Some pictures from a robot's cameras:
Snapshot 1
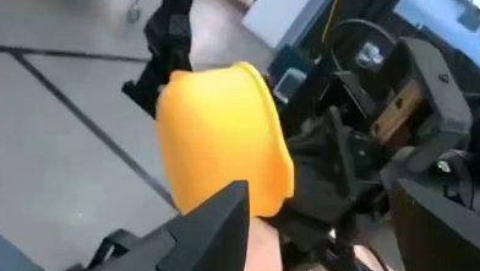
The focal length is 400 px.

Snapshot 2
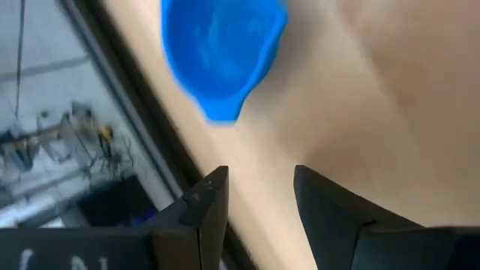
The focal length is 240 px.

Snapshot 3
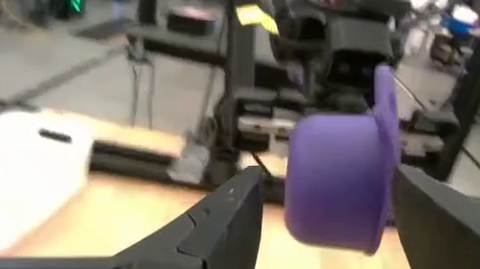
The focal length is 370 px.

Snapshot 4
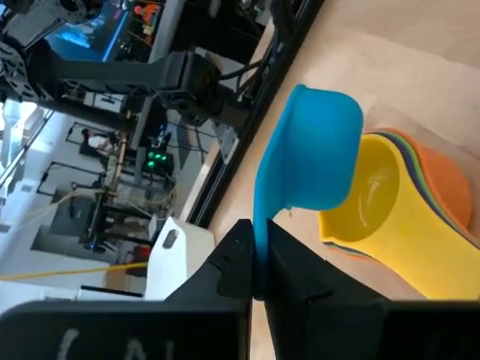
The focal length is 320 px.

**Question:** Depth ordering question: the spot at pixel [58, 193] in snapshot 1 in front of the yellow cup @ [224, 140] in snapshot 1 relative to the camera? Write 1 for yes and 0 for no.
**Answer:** 0

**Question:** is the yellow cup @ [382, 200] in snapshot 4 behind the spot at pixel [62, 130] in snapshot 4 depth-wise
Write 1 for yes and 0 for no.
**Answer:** 0

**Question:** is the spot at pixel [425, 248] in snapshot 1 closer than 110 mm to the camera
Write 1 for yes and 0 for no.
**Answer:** 1

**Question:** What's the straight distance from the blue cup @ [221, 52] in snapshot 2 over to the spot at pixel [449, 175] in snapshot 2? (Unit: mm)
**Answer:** 93 mm

